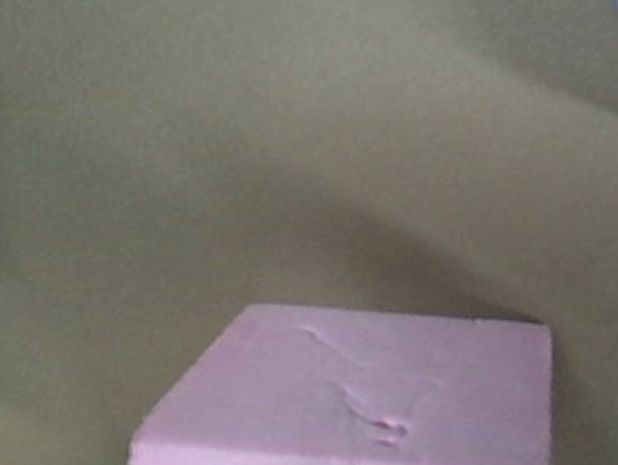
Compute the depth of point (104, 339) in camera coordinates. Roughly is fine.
The camera is 20 cm from point (104, 339).
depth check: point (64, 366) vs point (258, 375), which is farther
Point (64, 366) is farther.
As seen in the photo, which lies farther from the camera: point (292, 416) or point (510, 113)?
Point (510, 113) is further.
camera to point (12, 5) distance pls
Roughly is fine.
About 18 cm.
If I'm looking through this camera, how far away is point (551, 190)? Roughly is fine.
Around 17 cm.
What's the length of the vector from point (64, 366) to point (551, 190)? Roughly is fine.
Around 11 cm.
